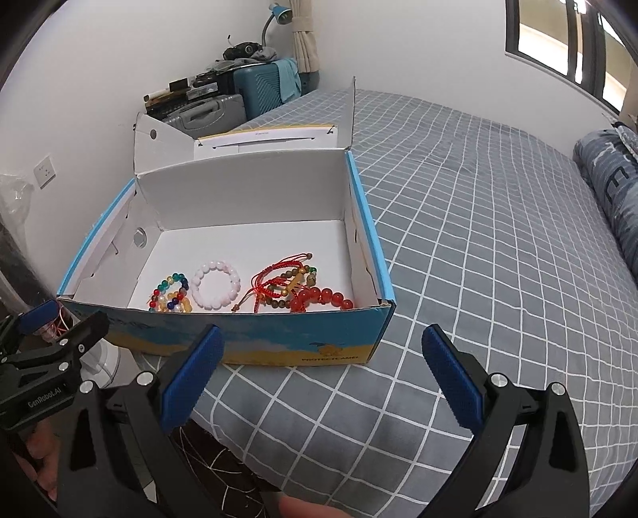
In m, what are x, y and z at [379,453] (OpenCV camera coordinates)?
(0.048, 0.172, 0.164)

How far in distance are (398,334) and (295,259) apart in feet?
0.534

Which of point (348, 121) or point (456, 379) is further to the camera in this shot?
point (348, 121)

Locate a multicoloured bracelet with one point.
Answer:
[172, 293]

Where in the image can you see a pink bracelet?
(216,290)

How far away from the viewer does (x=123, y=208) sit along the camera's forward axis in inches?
10.33

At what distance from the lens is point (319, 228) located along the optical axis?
36.7cm

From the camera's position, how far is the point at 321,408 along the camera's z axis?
0.198 m

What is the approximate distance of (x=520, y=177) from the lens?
22.32 inches

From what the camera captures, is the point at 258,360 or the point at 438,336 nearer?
the point at 438,336

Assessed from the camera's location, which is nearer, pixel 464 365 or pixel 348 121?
pixel 464 365

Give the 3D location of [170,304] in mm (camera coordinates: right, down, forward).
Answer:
(-194, 57, 260)

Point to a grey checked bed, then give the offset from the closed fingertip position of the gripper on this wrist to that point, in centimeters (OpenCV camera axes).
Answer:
(478,239), offset (25.8, -7.0, 22.8)

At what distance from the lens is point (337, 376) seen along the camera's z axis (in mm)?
220

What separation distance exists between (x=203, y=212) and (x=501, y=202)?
61.6 cm

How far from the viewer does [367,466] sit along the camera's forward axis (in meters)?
0.156

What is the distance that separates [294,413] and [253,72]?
1175 mm

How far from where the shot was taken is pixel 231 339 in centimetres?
17.3

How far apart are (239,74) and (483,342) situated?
47.43 inches

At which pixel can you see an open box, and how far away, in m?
(239, 343), 0.179 m

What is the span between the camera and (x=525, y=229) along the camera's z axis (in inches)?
15.18
